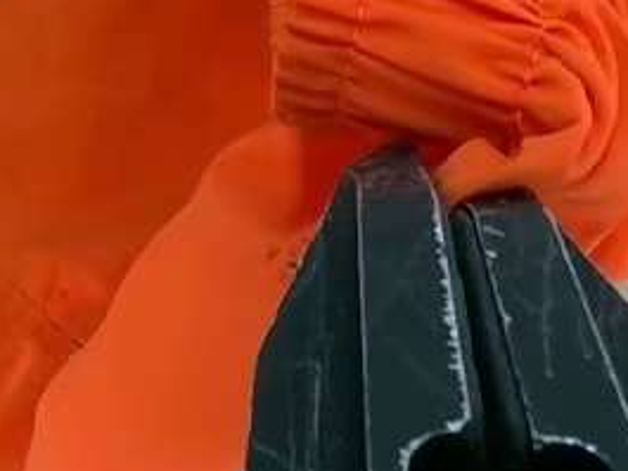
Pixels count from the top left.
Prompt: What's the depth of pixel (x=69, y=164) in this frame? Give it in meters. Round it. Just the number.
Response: 0.25

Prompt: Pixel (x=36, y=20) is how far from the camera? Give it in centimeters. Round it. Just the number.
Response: 26

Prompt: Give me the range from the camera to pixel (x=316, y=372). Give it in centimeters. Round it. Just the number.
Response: 6

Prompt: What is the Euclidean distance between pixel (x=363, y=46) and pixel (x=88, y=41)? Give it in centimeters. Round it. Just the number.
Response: 19

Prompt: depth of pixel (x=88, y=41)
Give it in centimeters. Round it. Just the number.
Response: 26

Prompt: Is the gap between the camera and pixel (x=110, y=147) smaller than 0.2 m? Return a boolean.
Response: false

